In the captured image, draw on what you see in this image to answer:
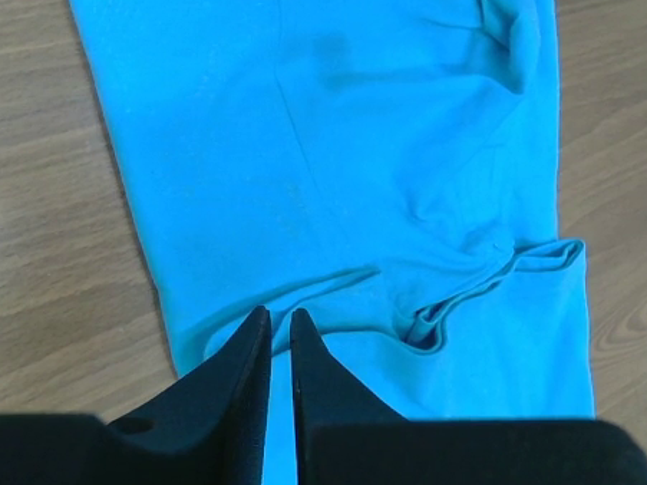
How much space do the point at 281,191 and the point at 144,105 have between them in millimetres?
63

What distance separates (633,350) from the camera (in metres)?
0.361

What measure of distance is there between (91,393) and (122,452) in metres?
0.191

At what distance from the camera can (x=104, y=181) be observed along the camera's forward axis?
0.202 meters

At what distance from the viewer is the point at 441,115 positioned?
262 millimetres

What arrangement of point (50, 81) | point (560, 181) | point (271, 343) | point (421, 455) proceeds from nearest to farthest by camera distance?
point (421, 455) → point (271, 343) → point (50, 81) → point (560, 181)

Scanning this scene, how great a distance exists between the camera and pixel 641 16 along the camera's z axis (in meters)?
0.338

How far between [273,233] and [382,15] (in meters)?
0.107

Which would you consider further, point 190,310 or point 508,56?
point 508,56

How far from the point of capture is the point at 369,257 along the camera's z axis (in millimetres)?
248

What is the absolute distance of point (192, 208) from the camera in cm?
21.3

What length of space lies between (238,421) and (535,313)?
24.9 centimetres

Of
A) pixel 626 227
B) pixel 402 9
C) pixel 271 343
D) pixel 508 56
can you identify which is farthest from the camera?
pixel 626 227

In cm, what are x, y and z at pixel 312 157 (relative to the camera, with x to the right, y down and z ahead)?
(-0.5, -3.5, 23.5)

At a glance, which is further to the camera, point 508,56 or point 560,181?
point 560,181

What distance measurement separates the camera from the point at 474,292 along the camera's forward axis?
27.1cm

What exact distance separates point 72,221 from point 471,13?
7.85 inches

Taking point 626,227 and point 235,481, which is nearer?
point 235,481

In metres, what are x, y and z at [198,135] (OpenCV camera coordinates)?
(-0.048, -0.041, 0.213)

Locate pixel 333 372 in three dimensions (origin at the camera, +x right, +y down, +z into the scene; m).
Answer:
(0.002, 0.023, 0.098)

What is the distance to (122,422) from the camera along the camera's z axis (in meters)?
0.073

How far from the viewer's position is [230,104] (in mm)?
217

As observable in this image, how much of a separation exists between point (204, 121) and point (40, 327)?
9.6 cm
